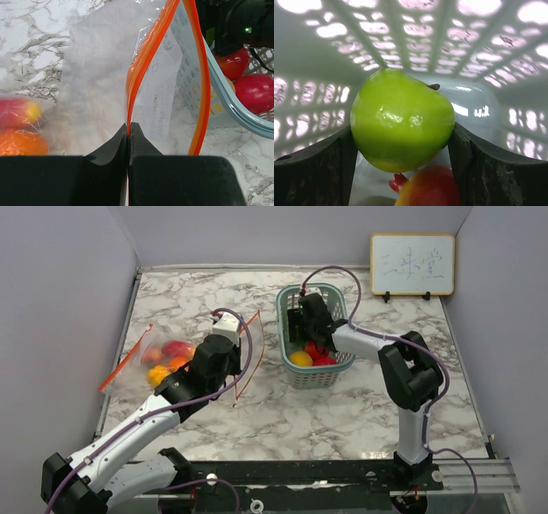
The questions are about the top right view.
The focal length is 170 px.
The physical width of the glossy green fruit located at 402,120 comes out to 7 centimetres.
